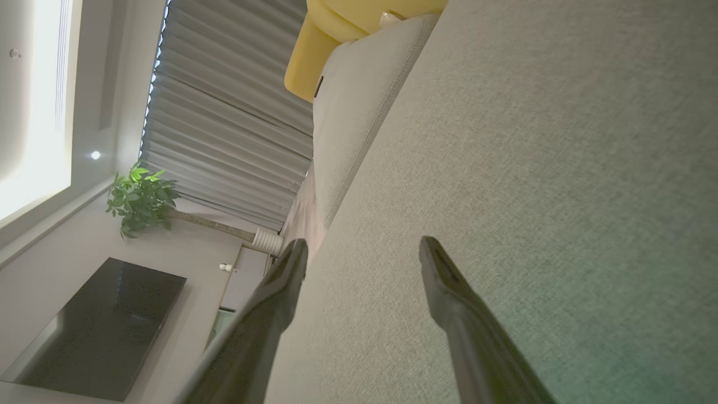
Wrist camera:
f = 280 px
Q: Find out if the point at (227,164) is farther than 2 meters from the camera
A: yes
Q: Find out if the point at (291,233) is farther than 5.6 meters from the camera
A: no
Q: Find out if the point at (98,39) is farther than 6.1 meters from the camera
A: no
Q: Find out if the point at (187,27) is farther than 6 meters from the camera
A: no
